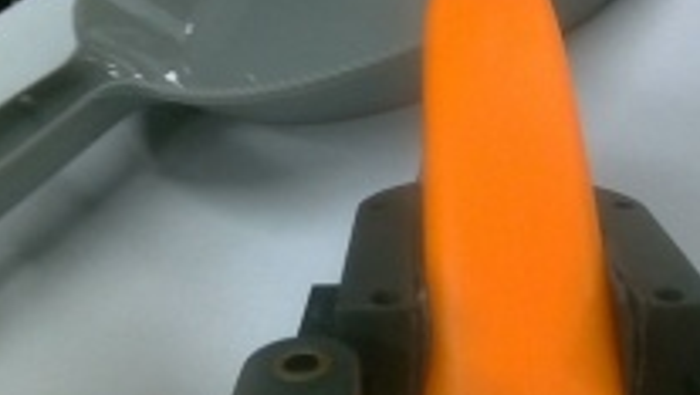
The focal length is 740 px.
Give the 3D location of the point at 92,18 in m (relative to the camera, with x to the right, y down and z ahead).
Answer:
(-0.079, -0.056, 0.239)

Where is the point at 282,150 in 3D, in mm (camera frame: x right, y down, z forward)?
(-19, -14, 217)

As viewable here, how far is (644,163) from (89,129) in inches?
5.72

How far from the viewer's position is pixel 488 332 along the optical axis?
0.075 meters

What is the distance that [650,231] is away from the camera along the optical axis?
8.7 centimetres

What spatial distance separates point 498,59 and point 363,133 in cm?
12.5

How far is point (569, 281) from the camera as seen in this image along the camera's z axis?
77mm

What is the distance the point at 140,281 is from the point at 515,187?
0.148 meters

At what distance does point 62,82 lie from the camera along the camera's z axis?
0.216 m

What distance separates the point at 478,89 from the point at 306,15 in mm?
183

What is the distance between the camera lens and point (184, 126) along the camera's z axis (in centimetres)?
24.3

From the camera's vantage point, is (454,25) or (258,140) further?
(258,140)

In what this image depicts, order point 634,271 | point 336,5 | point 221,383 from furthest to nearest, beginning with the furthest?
point 336,5 > point 221,383 > point 634,271

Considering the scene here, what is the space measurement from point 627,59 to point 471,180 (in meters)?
0.129

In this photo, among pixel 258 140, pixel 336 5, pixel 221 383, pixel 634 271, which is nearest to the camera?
pixel 634 271

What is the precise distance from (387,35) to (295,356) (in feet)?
0.571

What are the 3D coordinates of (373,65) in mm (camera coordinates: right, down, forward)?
(6, -32, 180)

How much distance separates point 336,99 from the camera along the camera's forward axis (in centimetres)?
19.6

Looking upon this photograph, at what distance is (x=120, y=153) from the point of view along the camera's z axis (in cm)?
24.7

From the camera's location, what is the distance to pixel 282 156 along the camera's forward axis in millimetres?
216

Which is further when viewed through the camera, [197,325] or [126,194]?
[126,194]

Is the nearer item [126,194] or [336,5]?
[126,194]

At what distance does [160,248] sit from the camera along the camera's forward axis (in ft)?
0.691
